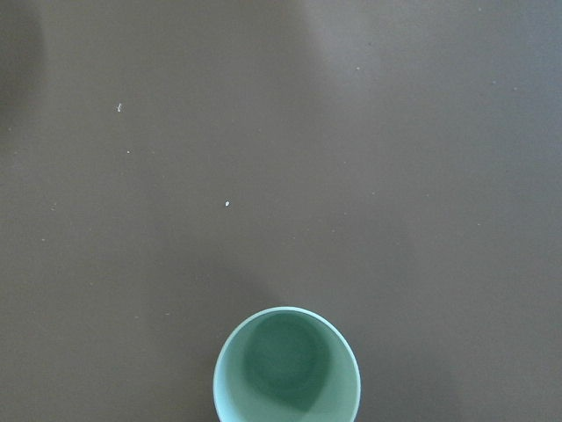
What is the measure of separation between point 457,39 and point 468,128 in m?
0.077

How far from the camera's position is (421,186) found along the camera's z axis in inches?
12.26

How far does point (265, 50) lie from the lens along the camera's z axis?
1.077 ft

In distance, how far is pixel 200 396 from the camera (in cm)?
28.4

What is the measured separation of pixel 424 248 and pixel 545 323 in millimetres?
102

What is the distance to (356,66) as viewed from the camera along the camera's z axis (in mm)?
327

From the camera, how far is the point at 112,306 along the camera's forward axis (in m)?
0.293

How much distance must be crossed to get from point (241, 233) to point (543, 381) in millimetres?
240

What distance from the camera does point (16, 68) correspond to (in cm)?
32.2

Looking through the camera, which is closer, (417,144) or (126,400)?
(126,400)

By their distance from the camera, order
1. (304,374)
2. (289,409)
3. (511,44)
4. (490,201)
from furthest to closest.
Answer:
(511,44)
(490,201)
(304,374)
(289,409)

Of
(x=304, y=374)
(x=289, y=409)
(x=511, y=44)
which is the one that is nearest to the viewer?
(x=289, y=409)

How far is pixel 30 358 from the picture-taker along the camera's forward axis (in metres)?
0.286

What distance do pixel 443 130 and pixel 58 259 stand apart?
1.006ft

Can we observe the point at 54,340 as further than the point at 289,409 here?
Yes

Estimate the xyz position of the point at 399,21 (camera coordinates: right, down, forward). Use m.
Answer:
(0.096, -0.157, 0.335)

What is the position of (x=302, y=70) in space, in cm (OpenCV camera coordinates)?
(1.7, -11.4, 32.6)

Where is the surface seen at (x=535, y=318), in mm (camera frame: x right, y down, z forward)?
(185, 77, 296)

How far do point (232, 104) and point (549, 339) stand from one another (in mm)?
293

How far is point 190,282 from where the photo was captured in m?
0.297

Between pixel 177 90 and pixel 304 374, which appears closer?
pixel 304 374

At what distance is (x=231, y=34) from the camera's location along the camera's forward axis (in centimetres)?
33.0

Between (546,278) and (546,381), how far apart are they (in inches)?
2.89
